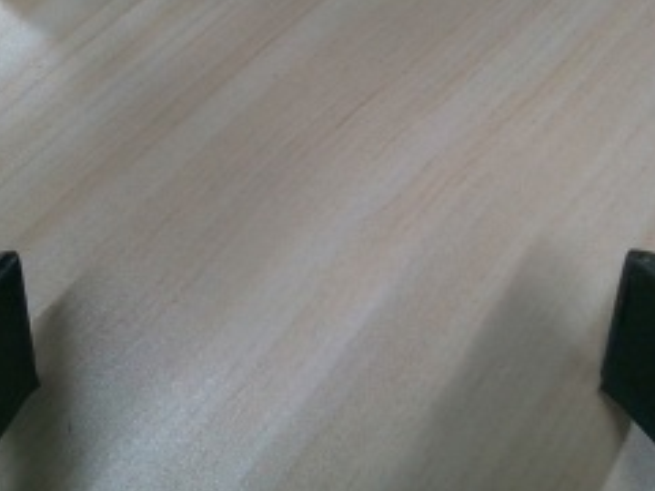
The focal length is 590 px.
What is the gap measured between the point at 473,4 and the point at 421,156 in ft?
0.147

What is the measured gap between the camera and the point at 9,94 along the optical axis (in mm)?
116

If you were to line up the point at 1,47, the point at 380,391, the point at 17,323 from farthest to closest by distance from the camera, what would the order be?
the point at 1,47, the point at 380,391, the point at 17,323

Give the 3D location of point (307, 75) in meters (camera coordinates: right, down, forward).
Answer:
(-0.005, -0.036, 0.125)

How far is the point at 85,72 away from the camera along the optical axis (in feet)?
0.393

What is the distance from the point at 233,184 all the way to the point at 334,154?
0.82 inches

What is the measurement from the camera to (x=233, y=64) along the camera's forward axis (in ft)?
0.408

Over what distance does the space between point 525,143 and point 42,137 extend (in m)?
0.097

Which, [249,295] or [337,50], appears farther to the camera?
[337,50]

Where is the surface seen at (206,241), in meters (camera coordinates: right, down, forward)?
(-0.022, -0.001, 0.106)

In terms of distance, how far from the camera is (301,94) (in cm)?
12.2

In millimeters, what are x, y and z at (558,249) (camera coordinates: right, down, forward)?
(41, 1, 113)

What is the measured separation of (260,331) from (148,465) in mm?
28

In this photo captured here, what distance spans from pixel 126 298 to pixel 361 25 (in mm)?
79

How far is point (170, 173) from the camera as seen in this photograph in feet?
0.366

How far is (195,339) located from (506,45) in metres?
0.092

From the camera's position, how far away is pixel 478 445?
96mm

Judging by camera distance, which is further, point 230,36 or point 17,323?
point 230,36

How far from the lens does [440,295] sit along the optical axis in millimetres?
106

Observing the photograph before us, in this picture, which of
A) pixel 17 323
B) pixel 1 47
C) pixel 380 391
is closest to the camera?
pixel 17 323

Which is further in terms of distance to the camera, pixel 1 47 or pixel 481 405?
pixel 1 47

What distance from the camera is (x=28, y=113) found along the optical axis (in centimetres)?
11.4

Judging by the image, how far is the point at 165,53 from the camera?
12.4 centimetres
